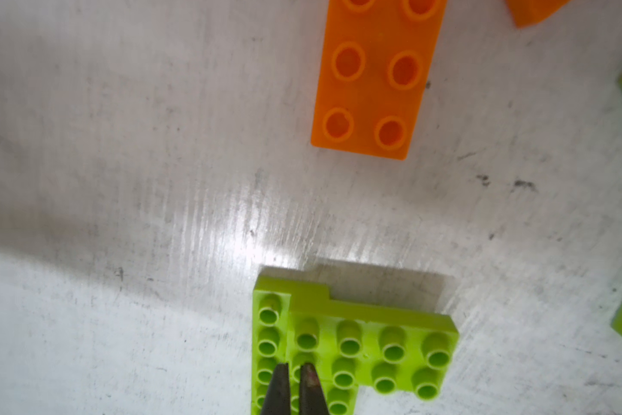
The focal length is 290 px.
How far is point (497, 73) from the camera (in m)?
0.096
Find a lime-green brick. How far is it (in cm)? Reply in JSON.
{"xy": [387, 348], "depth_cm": 11.4}
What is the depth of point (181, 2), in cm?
9.5
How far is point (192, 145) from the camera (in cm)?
11.1
